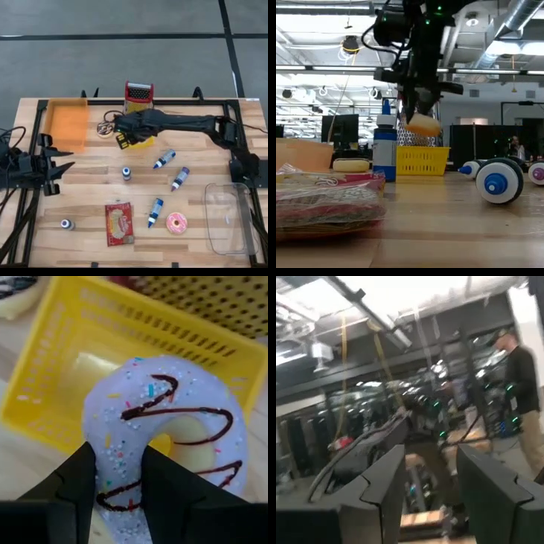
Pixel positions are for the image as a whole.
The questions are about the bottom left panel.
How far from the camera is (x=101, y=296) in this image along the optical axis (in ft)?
0.554

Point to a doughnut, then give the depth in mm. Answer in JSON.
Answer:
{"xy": [167, 425], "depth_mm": 104}

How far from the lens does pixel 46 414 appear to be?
0.196 m

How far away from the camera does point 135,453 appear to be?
94mm

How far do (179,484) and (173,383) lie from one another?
43 millimetres

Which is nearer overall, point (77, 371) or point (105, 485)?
point (105, 485)

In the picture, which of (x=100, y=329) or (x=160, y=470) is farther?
(x=100, y=329)

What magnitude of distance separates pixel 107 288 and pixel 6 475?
17.5 cm

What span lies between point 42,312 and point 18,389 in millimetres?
54

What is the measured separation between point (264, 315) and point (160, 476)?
0.137 m

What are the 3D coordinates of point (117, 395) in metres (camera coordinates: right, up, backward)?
(-0.007, 0.006, -0.095)

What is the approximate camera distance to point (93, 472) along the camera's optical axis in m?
0.085

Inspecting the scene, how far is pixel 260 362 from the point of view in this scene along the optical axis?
178mm

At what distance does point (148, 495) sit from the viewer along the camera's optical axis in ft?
0.289

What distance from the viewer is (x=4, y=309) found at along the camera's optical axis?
18.2cm

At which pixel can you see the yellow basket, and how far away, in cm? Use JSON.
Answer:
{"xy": [50, 373], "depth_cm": 18.7}

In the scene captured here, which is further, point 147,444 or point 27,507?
point 147,444

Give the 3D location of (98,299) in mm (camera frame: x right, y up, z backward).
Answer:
(-26, 80, -172)

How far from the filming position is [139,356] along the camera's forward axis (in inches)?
8.60
